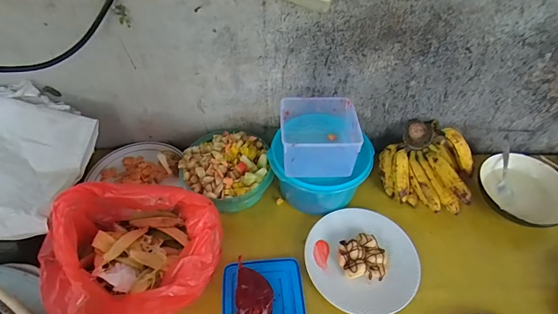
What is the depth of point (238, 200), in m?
0.670
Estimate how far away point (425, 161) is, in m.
0.685
